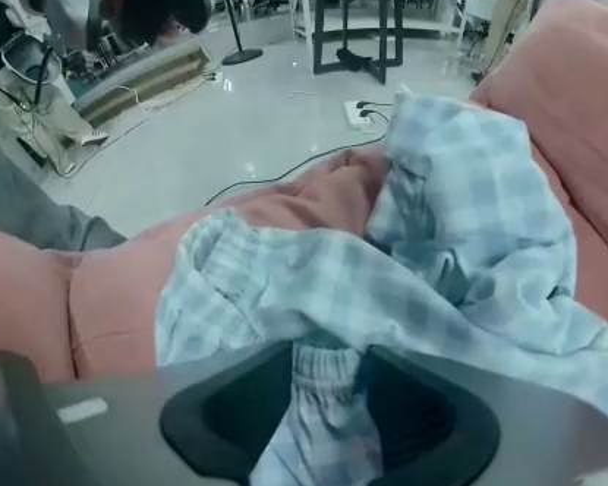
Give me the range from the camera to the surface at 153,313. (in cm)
11.9 centimetres
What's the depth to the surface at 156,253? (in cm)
14.8 centimetres
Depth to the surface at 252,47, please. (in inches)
79.3 inches
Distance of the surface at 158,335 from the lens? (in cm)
11.1 centimetres
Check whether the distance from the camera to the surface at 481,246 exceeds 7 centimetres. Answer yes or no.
Yes
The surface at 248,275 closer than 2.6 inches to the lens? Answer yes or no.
No
